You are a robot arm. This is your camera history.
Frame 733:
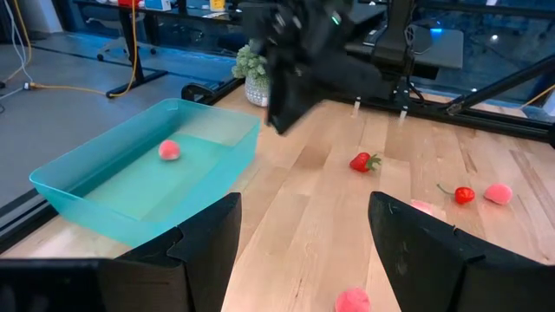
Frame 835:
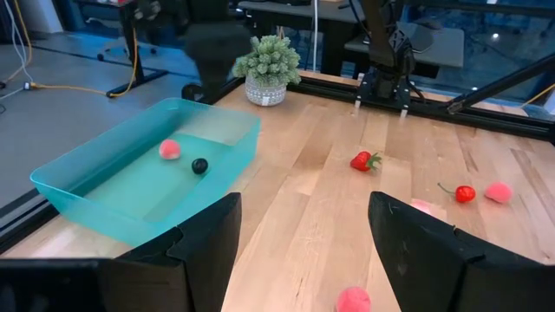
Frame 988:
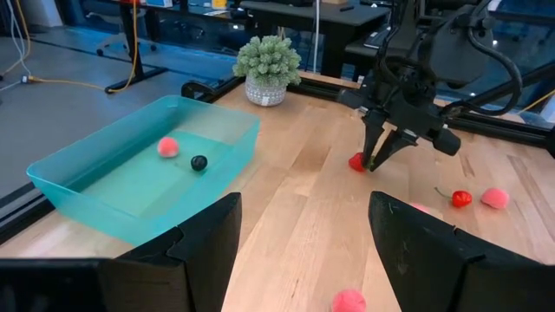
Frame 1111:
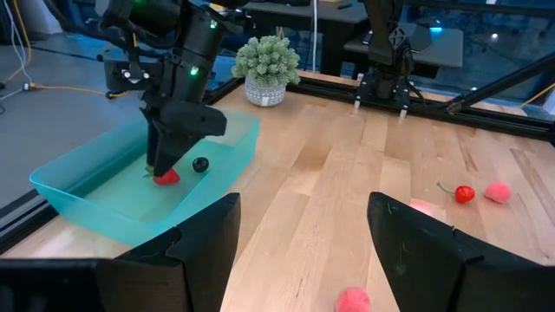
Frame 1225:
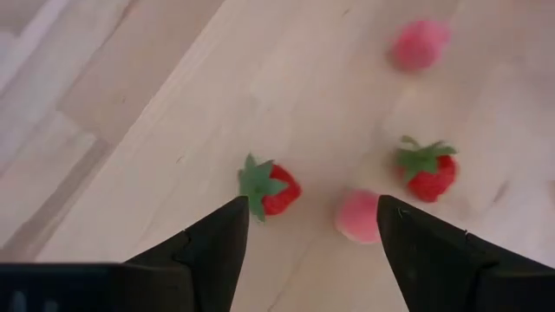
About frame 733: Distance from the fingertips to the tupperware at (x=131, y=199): 34.9 centimeters.
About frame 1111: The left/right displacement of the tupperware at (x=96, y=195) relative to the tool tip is 26.4 centimeters to the left.
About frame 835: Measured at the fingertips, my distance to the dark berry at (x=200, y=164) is 34.4 centimeters.
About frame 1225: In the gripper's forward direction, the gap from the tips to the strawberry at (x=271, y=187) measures 4.9 centimeters.
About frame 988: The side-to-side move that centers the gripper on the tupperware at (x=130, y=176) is 23.1 centimeters to the left.
